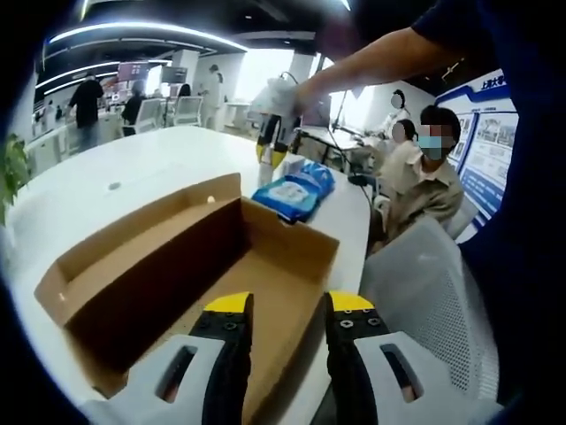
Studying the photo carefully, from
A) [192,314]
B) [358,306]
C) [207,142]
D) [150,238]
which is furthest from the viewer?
[207,142]

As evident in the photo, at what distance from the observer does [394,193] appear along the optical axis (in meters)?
0.899

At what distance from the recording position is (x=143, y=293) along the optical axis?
13.4 centimetres

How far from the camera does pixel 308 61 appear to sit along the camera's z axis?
134.85 inches

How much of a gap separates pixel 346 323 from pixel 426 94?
5084 millimetres

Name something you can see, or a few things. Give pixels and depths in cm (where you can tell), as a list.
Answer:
- brown cardboard shoe box [177,266]: 17.8 cm
- seated person [424,177]: 66.1 cm
- white mesh chair [433,301]
- blue wipes packet [296,190]: 44.4 cm

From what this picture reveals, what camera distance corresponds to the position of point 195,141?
2.415 feet

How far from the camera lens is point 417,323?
16.4cm

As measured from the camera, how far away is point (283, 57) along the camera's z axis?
11.405 feet

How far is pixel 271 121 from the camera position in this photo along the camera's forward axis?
377 millimetres

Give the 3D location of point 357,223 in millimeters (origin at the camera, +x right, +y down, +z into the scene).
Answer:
(175, 32, 461)

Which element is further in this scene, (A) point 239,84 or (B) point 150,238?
(A) point 239,84

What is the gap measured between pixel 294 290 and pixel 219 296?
0.349 ft

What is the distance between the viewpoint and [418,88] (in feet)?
9.506

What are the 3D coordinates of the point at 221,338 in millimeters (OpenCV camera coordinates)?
(-27, 49, 57)

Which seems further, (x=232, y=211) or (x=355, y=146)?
(x=355, y=146)

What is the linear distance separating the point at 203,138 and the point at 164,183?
49.3cm

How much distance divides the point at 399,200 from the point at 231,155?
32.67 inches
